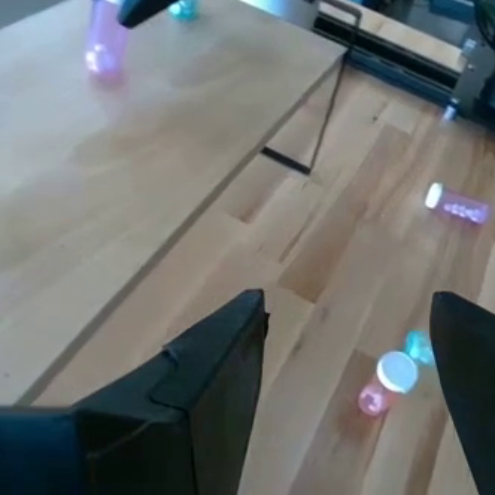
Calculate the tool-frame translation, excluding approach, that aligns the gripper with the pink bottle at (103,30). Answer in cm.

The gripper should go 14.4 centimeters left and 7.1 centimeters up.

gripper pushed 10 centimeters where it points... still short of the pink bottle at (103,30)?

Yes

